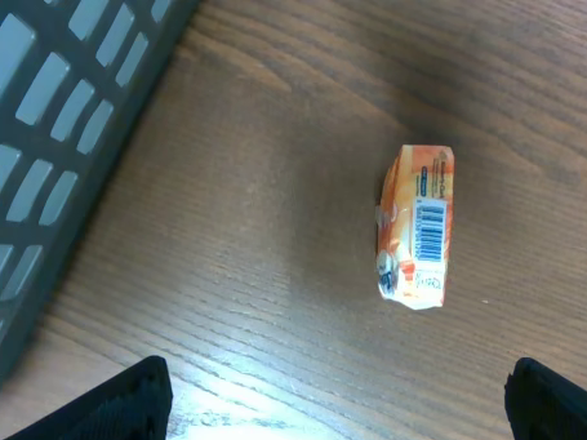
the orange packet lateral side ... right
fingertips to the orange packet along approach axis ... 108 mm
